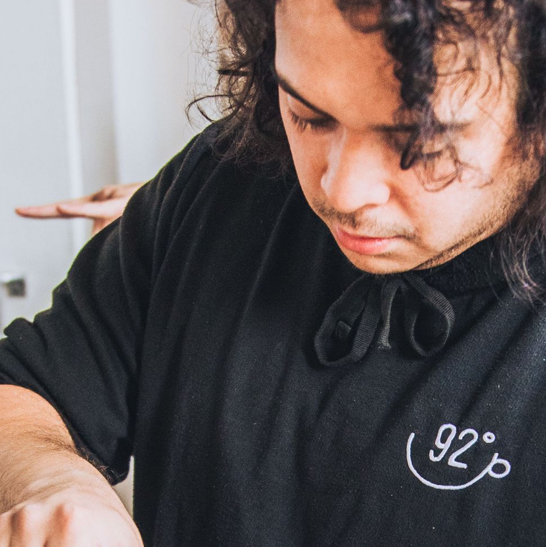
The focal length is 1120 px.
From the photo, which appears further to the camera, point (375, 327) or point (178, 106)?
point (178, 106)

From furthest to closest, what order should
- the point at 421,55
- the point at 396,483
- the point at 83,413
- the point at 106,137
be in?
the point at 106,137
the point at 83,413
the point at 396,483
the point at 421,55

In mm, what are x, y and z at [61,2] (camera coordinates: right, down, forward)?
(-357, -460, 1943)

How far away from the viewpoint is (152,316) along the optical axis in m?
1.10

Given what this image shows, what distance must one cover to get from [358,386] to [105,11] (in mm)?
1440

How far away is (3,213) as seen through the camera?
2038 millimetres

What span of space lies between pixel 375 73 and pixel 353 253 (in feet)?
0.51

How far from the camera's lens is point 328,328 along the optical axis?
991 mm

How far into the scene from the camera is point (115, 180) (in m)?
2.28

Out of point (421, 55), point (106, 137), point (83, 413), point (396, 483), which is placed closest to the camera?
point (421, 55)

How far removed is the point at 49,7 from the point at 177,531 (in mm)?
1175

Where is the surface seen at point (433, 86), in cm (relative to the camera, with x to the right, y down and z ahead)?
(10, -12, 73)

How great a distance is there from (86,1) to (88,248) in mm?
1149

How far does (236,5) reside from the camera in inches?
37.8

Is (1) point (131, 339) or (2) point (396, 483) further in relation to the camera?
(1) point (131, 339)

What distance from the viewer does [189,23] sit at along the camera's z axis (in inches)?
101

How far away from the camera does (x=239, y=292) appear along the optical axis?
1.05 m

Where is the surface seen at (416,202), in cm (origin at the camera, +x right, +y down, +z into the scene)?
(10, -5, 80)

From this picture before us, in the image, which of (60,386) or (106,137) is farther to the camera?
(106,137)

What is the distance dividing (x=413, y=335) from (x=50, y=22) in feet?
4.00

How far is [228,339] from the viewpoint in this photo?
1039 millimetres

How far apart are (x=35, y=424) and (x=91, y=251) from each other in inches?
8.6

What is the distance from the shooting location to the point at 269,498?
989 millimetres
